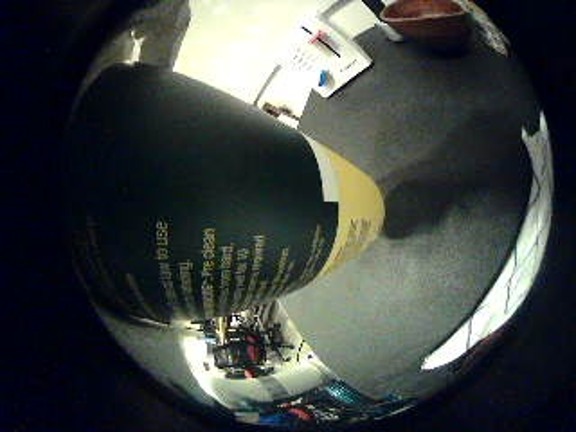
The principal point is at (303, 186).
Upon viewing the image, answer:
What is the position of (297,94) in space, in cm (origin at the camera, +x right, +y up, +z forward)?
(-7.8, 69.7, 94.1)

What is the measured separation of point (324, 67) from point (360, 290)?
17.55 inches

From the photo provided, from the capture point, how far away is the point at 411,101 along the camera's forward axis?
0.510 feet

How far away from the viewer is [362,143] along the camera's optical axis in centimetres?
22.3

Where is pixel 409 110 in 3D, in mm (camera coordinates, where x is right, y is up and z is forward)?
(156, 110, 157)

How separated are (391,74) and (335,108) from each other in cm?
15.8

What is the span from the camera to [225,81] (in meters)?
0.844

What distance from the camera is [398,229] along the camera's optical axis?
140mm

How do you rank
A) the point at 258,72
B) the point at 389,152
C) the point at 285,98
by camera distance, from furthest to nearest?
the point at 285,98 → the point at 258,72 → the point at 389,152

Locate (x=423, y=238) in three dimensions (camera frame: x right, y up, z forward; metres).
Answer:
(0.131, -0.063, 0.113)

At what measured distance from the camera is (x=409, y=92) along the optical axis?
158mm

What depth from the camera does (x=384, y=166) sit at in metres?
0.180

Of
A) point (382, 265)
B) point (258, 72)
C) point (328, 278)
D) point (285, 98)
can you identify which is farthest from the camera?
point (285, 98)

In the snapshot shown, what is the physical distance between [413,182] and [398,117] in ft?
0.352

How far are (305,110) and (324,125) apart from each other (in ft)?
0.598

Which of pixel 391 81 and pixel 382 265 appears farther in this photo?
pixel 391 81

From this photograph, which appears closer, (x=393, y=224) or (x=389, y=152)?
(x=393, y=224)

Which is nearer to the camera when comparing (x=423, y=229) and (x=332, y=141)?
(x=423, y=229)

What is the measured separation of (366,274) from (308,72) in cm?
43.4

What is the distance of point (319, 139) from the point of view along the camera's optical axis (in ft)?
1.113

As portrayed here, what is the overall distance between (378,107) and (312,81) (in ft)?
0.669

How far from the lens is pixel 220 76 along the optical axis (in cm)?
78.1

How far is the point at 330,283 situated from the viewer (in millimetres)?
192
